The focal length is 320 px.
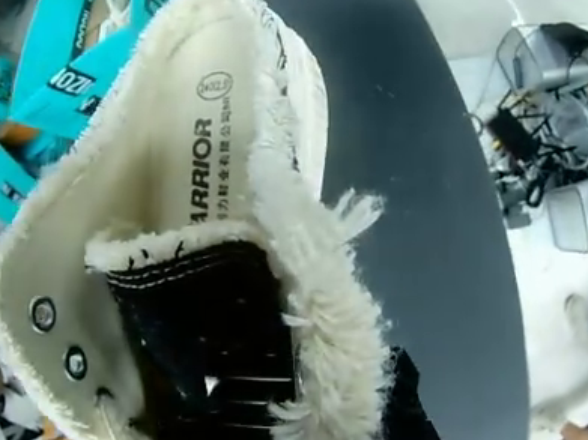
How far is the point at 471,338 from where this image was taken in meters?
0.345

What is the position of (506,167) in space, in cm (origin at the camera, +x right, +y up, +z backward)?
(71.3, 17.3, -89.1)

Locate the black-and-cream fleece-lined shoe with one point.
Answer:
[214, 140]

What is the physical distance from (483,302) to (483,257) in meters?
0.059

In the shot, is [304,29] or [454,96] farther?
[304,29]

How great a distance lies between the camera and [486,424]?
32.9cm

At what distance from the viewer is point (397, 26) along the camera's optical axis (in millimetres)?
380

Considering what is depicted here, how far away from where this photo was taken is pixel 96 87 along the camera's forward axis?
377mm

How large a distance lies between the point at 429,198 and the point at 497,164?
2.499 ft

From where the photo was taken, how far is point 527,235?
3.100 ft

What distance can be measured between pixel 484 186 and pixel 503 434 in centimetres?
38.1

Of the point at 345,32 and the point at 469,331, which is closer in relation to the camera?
the point at 469,331

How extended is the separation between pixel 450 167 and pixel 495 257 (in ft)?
0.427

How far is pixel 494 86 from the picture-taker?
92.7 cm

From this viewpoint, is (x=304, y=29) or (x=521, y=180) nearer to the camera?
(x=304, y=29)

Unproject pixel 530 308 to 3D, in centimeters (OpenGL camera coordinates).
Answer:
(90.2, -35.4, -94.4)

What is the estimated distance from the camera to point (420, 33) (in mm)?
373

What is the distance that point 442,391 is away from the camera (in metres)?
0.349
